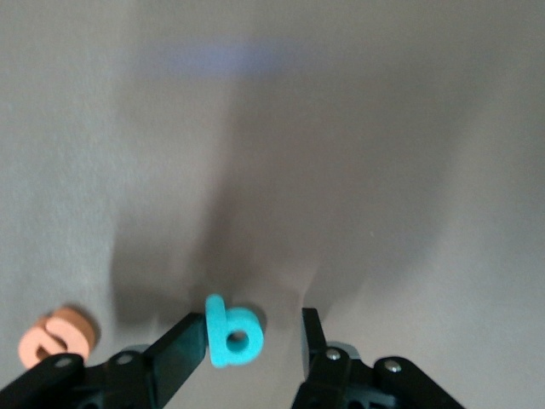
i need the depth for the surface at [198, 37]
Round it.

12 cm

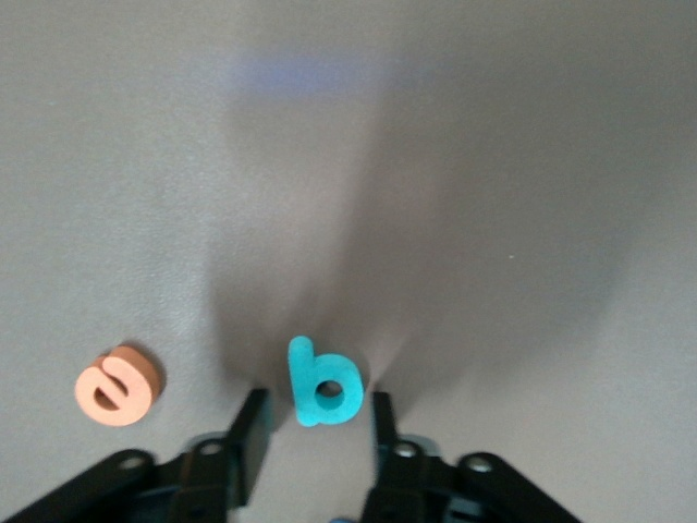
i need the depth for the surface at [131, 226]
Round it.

14 cm

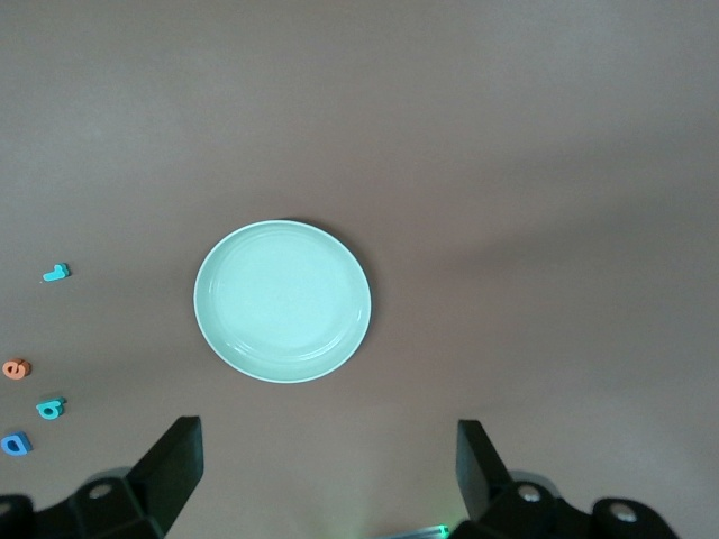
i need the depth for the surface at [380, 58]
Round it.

43 cm

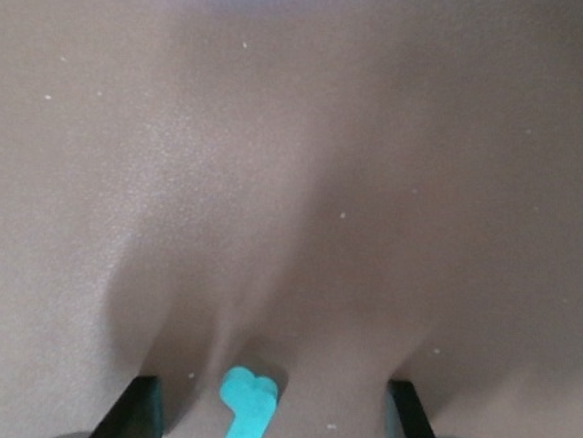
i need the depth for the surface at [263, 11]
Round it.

13 cm

